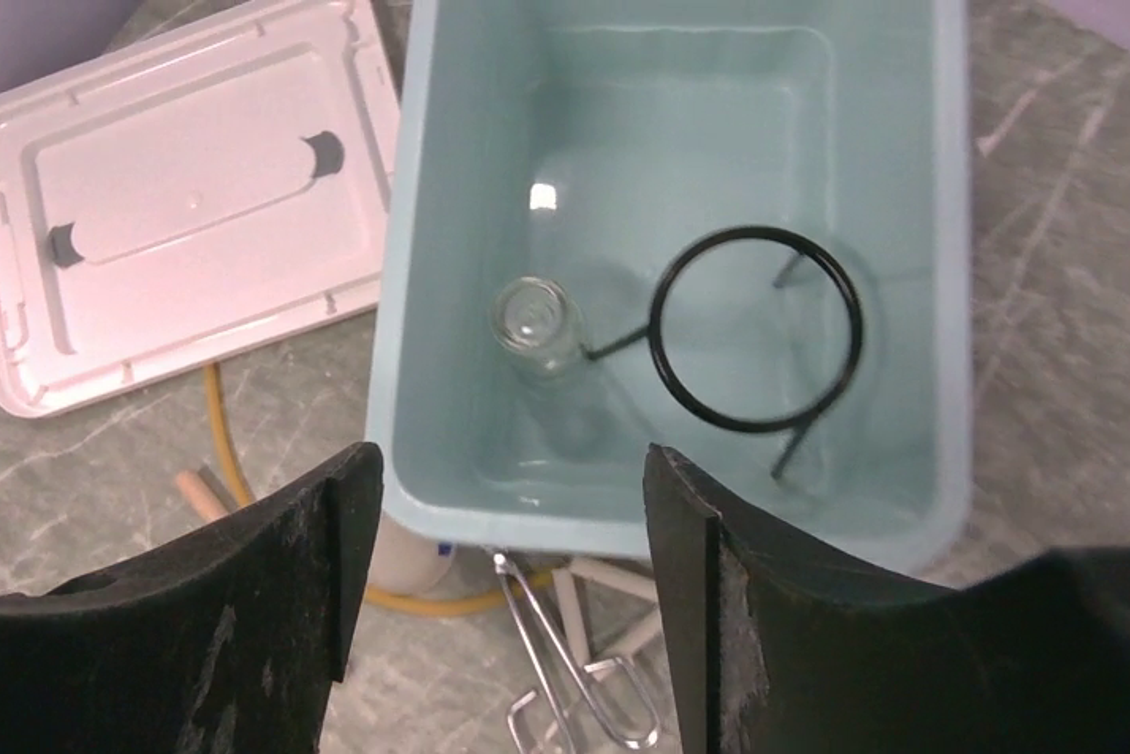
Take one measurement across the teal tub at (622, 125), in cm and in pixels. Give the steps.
Physical span ≈ 21.5 cm
Edges: (383, 285), (967, 285)
Span in pixels = 967 - 383 = 584 px
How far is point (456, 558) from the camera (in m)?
0.391
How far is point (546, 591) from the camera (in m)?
0.383
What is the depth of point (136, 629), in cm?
6.1
